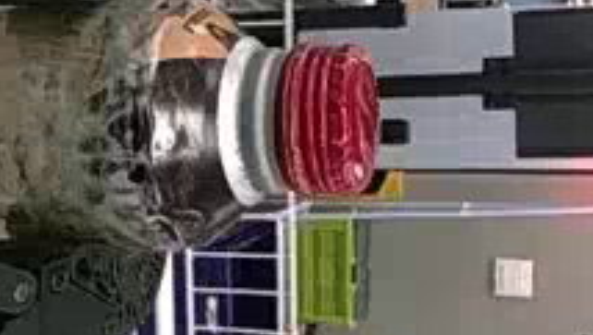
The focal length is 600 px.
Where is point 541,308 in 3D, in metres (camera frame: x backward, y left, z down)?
(-1.865, -0.785, 0.455)

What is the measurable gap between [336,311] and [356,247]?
190 millimetres

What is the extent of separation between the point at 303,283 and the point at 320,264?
0.075 metres

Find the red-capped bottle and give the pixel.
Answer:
(109, 120)

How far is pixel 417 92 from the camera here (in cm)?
124.0

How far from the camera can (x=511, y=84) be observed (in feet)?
3.870

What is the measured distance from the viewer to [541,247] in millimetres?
1852

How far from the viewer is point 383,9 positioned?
1.492 meters

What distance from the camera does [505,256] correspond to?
190.4 centimetres

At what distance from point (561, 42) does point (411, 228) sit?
96.3 cm

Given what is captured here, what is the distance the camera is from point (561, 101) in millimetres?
1179

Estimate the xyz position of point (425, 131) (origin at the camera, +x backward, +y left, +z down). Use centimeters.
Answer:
(-186.9, -41.1, -11.4)

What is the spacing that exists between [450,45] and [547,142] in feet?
2.014

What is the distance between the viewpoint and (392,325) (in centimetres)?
208.6

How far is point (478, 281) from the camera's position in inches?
76.70
